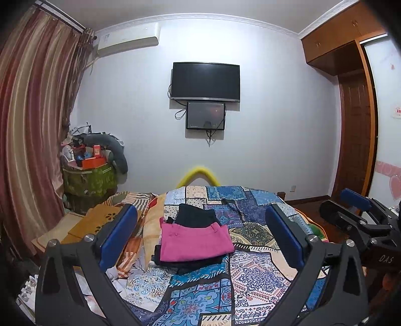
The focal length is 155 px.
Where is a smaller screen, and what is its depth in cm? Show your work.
Location: (205, 116)
Edge pixels: (185, 115), (224, 118)
Size in pixels = sqrt((224 - 185)^2 + (118 - 115)^2) = 39 px
Actual size: about 40.3 cm
Depth = focal length * actual size / size in pixels = 155 * 40.3 / 39 = 160.2 cm
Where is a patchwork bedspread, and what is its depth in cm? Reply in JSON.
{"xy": [250, 276], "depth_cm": 32.0}
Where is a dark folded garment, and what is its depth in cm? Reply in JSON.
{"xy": [195, 213], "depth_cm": 67.7}
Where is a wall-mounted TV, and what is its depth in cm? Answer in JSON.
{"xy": [205, 81], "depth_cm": 147.1}
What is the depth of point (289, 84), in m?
1.545
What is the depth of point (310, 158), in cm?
175.6
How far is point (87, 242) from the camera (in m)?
0.061
